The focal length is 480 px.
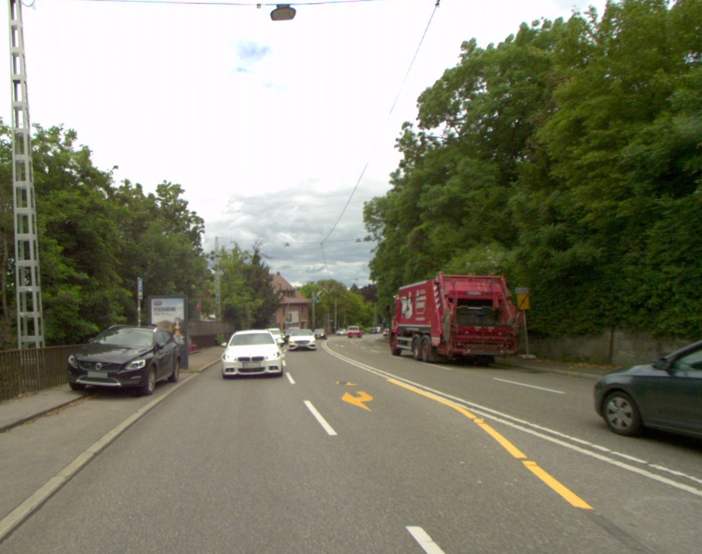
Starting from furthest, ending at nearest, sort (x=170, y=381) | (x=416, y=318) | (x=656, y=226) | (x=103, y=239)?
1. (x=416, y=318)
2. (x=103, y=239)
3. (x=656, y=226)
4. (x=170, y=381)

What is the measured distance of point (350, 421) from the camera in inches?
318

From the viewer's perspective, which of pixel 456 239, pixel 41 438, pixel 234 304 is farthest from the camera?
pixel 234 304

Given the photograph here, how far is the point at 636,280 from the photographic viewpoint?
16.0 metres

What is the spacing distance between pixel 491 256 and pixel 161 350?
1800 cm

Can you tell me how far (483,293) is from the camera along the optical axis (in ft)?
62.0

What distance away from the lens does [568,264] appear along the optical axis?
17484 mm

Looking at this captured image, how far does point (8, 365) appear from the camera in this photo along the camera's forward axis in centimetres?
789

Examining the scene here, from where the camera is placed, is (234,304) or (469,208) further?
(234,304)

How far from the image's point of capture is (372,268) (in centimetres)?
5792

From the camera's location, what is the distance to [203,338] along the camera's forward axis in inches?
1227

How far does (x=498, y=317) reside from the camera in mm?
19182

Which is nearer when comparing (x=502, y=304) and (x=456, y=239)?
(x=502, y=304)

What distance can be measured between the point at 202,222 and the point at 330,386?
19596 millimetres

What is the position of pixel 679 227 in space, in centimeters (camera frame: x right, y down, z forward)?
(763, -107, 1428)

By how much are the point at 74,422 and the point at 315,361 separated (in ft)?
46.3

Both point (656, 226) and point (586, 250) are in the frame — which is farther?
point (586, 250)

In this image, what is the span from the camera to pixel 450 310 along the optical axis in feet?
61.6

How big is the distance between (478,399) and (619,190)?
8762 millimetres

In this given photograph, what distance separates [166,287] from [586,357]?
1729 cm

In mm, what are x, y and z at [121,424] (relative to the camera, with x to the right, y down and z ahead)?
(-3798, 2424, 7112)

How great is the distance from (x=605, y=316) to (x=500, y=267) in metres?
6.42

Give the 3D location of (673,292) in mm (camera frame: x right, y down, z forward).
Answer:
(7943, 524, 14865)
